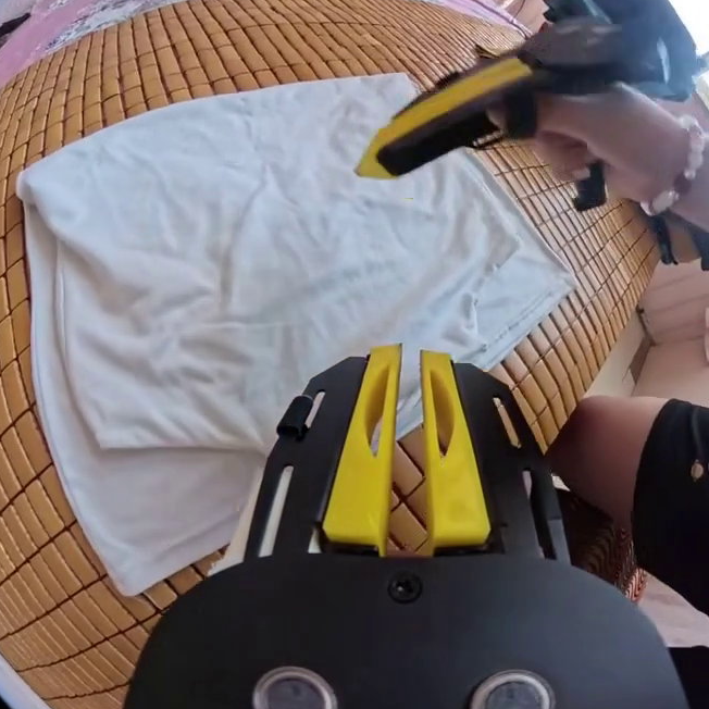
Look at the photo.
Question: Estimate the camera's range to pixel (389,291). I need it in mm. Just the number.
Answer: 229

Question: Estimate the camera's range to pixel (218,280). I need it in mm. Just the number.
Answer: 197

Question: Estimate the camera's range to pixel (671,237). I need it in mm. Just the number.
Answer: 408

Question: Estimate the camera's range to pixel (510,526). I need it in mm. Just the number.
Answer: 56

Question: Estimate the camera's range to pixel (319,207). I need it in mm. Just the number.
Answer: 227

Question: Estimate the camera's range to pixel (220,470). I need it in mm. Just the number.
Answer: 176

